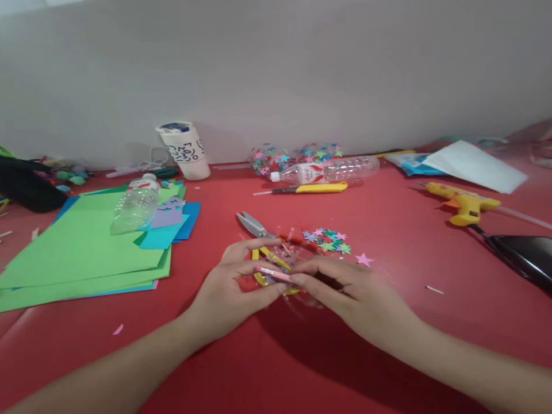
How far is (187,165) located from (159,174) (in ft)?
0.43

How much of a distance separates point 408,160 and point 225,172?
19.15 inches

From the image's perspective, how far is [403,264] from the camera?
0.967ft

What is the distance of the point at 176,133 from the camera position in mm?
369

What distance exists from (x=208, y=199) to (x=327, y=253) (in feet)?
0.96

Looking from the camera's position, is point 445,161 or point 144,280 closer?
point 144,280

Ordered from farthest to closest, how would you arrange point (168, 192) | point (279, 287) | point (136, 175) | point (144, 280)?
1. point (136, 175)
2. point (168, 192)
3. point (144, 280)
4. point (279, 287)

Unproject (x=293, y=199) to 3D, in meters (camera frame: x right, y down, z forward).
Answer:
(0.037, -0.023, 0.419)

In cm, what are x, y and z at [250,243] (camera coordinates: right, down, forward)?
(-3.2, 5.8, 21.7)

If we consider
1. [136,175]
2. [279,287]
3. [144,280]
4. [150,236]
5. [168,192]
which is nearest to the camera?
[279,287]

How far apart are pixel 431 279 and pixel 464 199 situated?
22.5 cm

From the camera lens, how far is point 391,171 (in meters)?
0.52

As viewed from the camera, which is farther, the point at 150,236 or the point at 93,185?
the point at 93,185

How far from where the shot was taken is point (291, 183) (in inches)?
18.77

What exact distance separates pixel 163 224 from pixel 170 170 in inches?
11.27

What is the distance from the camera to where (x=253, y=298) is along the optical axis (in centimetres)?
16.5

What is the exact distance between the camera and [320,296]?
0.17 m

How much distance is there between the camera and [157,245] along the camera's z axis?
0.974 ft

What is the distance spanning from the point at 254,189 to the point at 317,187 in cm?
14.7

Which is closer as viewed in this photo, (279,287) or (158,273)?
(279,287)

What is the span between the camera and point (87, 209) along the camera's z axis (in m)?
0.37

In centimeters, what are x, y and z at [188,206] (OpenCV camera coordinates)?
(-20.0, -0.3, 39.1)

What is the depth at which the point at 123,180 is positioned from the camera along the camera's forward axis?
0.48m
